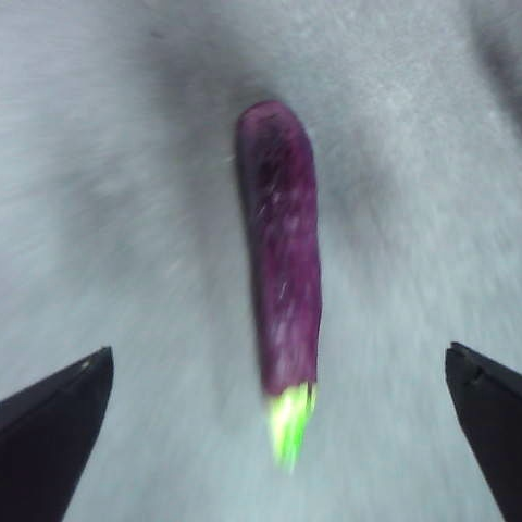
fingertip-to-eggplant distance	12.1cm
